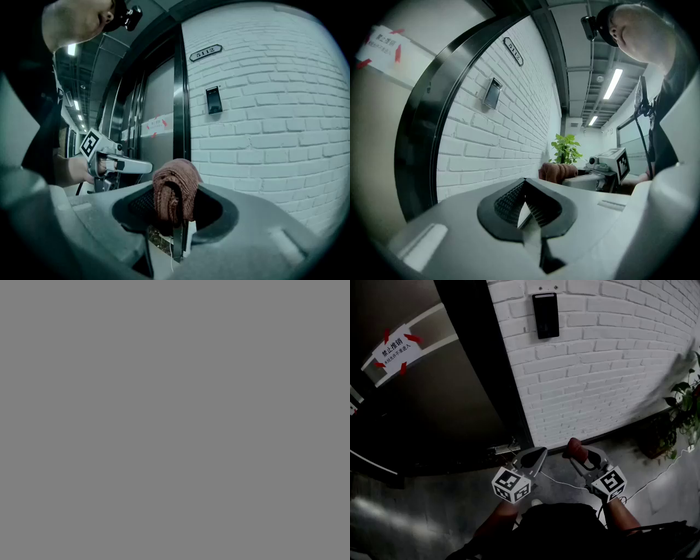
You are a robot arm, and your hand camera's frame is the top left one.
Which has the lower depth value, the point at (178, 187) or the point at (126, 108)? -> the point at (178, 187)
Which is closest to the camera between the reddish-brown cloth at (173, 189) and the point at (108, 78)? -> the reddish-brown cloth at (173, 189)
Which is closer to where the photo was taken from, the point at (251, 133) or the point at (146, 111)? -> the point at (251, 133)
Can you tell if the point at (167, 79) is more than 200 cm away from the camera? Reply YES or NO. -> NO
Give me the depth of the point at (221, 74). -> 37.7 cm
